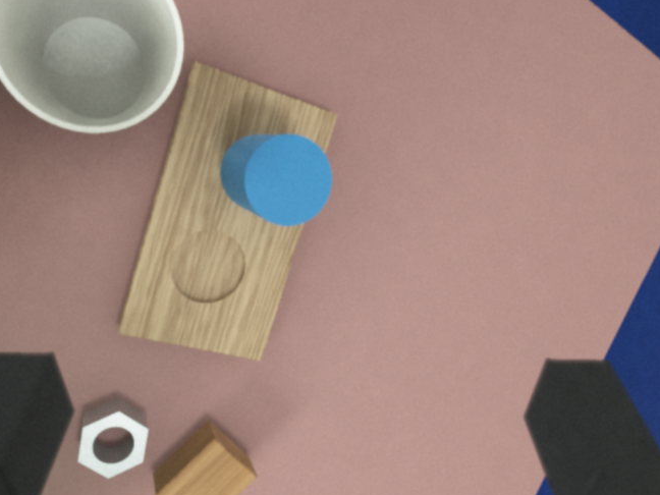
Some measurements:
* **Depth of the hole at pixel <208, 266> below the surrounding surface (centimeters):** 0.4
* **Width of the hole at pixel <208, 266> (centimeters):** 3.9
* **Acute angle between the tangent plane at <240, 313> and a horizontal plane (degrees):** 0
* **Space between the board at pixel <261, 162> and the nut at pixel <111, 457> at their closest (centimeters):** 3.8
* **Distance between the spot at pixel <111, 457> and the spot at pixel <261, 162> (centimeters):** 17.9
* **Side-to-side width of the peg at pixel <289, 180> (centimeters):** 3.9
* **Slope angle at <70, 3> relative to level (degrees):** 85
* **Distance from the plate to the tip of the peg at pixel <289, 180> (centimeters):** 5.6
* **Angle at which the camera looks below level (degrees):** 66
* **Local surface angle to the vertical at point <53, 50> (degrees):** 90
